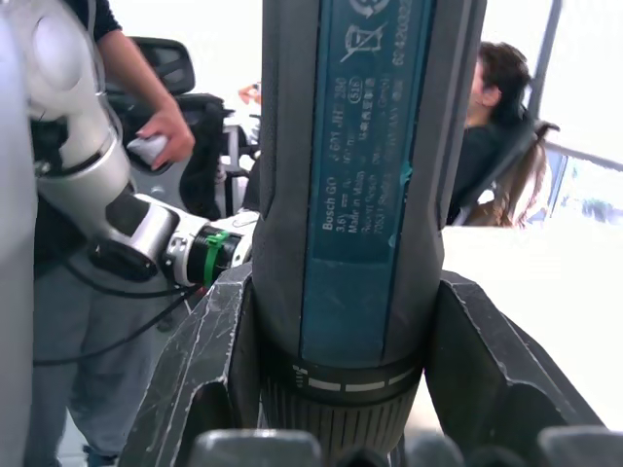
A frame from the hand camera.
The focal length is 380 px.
- deeper object, the spot at (37, 94) vs the spot at (471, 320): the spot at (37, 94)
- front-most of the spot at (322, 62), the spot at (87, 224): the spot at (322, 62)
- measured depth of the spot at (273, 409): 0.084 meters
- sensor-to-spot at (286, 282) distance: 0.068 meters
- the spot at (344, 394) depth estimate: 0.074 meters
- Distance (the spot at (471, 320), the spot at (87, 224)): 0.339 meters
- real distance the spot at (273, 409) to the spot at (344, 394): 0.020 meters
